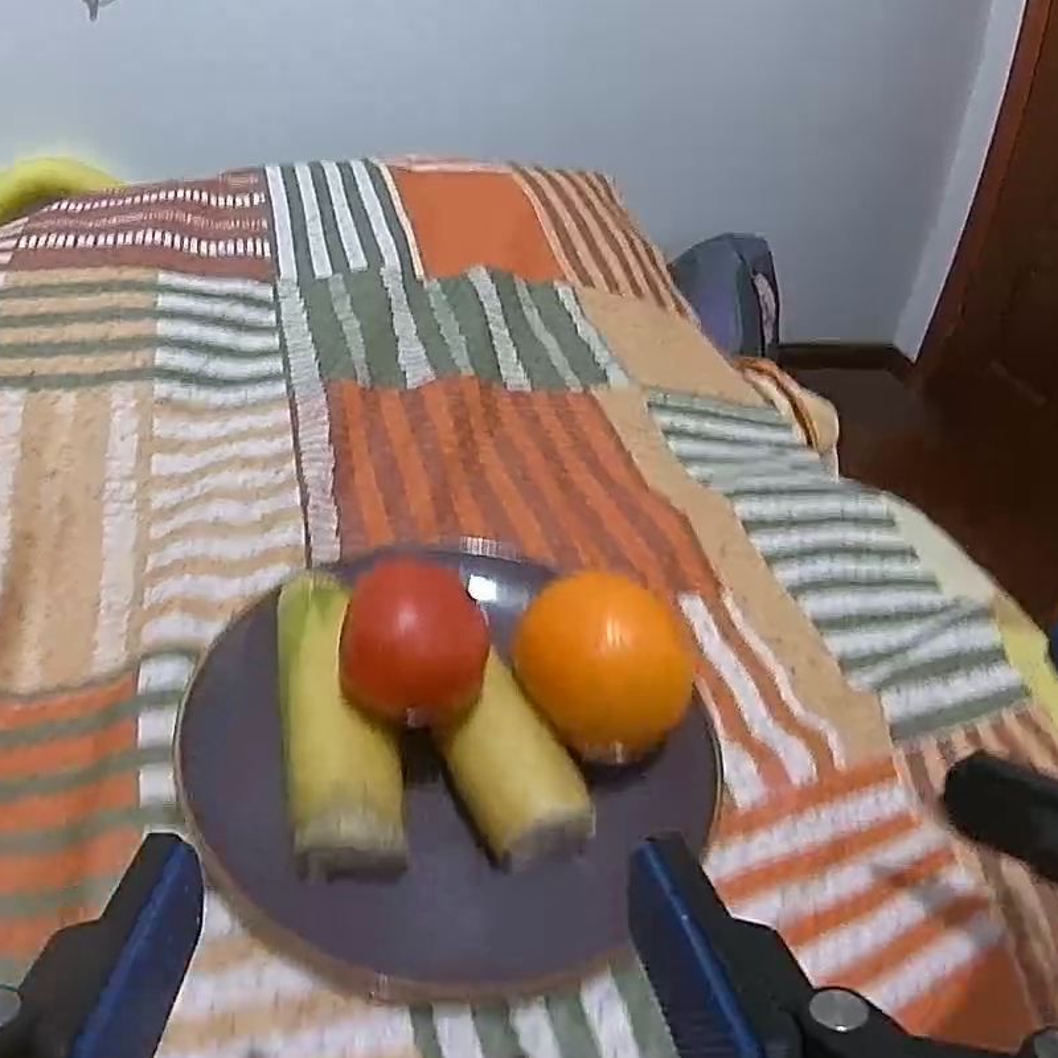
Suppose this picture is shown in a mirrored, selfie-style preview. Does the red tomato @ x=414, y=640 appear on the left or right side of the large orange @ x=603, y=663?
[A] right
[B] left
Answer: A
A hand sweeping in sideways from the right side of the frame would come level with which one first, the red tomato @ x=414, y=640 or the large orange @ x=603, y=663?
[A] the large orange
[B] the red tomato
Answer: A
